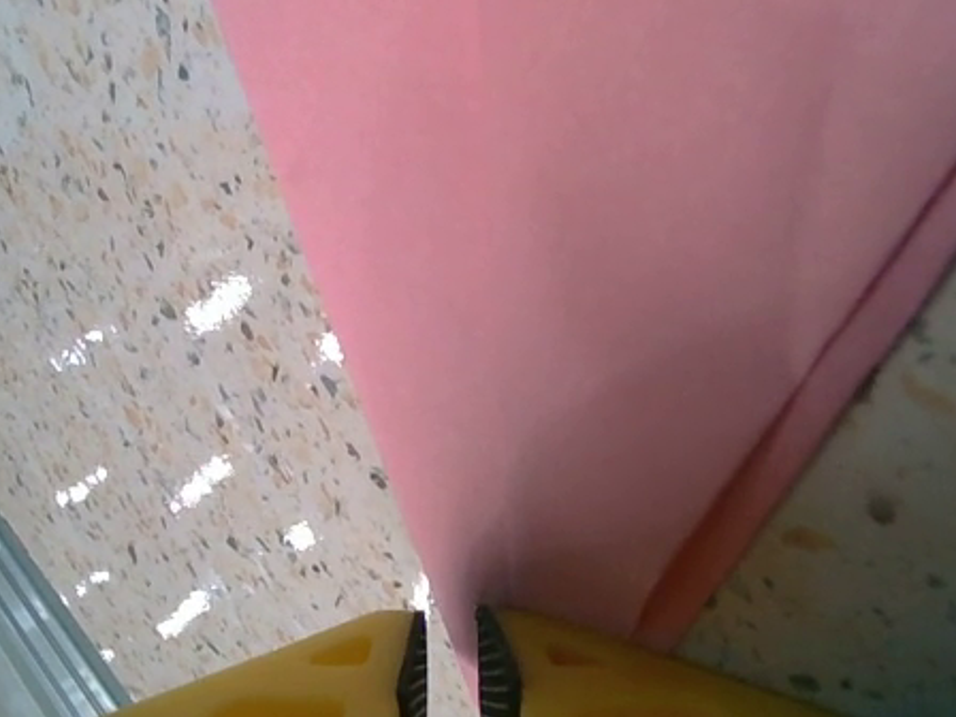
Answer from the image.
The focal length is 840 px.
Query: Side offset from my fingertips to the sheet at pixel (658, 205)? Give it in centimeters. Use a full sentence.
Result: The off-center distance of the sheet at pixel (658, 205) from the gripper centerline is 1.4 centimeters to the right.
